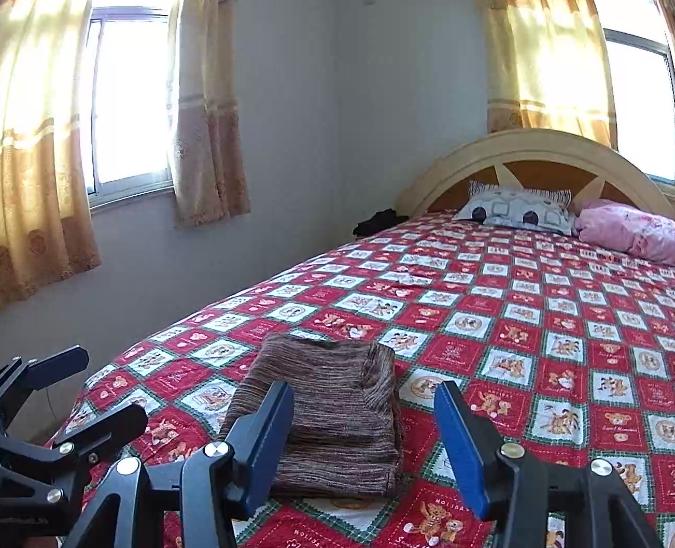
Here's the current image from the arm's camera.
- How much distance separates the camera from point column 234, row 187? Use meters. Number only.
= 1.50
- What's the depth to point column 339, row 335? Use meters. Number only.
= 0.56
- Find the distance between point column 325, row 217 and the camera. Use meters. Number only.
= 2.21
- Of the two, point column 603, row 222 and point column 400, row 168, which one is farther back?
= point column 400, row 168
- For the log: distance between point column 339, row 335 and point column 545, row 405? Use meters. Number only.
= 0.36
- Which object, point column 278, row 159 or point column 545, row 405, has more distance to the camera?
= point column 278, row 159
- How far does point column 234, row 187 sit from point column 325, row 217? Use meters. Number only.
= 0.84
